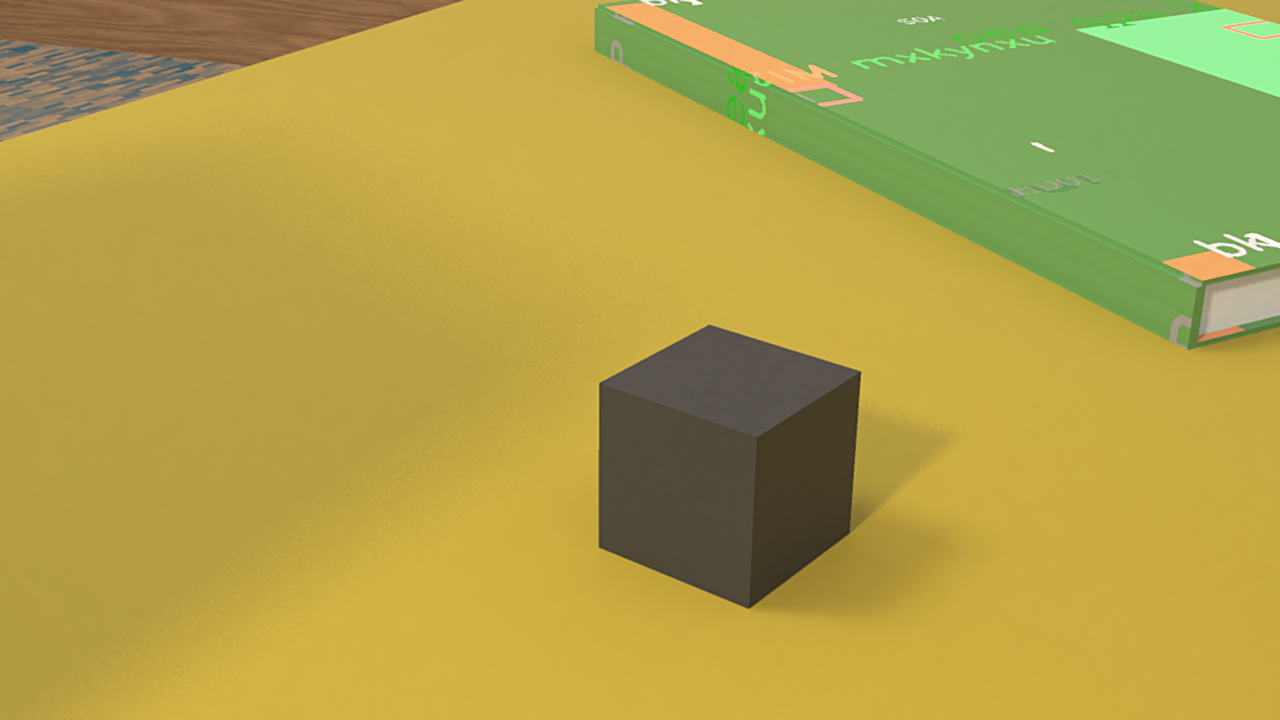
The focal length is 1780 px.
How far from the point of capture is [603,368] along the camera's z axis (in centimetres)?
27.5

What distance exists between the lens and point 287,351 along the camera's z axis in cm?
28.0

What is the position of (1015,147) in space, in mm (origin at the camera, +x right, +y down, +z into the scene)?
(72, -41, 341)

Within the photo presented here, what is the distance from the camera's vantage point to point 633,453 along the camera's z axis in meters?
0.217

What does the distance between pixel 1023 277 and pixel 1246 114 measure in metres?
0.084

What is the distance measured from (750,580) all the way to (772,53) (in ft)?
0.701

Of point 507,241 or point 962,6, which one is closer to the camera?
point 507,241

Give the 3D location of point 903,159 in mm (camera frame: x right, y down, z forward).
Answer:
(51, -38, 342)

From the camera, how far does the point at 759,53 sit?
402 millimetres

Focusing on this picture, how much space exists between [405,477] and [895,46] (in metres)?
0.209

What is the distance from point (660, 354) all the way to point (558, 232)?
109 mm

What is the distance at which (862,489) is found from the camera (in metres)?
0.241

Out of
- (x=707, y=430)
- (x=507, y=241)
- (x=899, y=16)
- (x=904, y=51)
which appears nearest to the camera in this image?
(x=707, y=430)

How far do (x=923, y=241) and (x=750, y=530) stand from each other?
132mm

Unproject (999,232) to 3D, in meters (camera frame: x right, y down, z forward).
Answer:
(0.065, -0.023, 0.321)

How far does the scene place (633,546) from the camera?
0.729 ft

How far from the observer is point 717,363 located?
0.222 m

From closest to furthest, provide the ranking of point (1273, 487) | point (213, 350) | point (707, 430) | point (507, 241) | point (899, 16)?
1. point (707, 430)
2. point (1273, 487)
3. point (213, 350)
4. point (507, 241)
5. point (899, 16)

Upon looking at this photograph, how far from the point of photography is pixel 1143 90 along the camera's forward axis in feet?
1.243

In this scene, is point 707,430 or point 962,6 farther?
point 962,6

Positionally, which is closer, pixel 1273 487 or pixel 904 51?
pixel 1273 487

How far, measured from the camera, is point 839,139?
0.360 m

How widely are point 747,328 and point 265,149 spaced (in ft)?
0.432
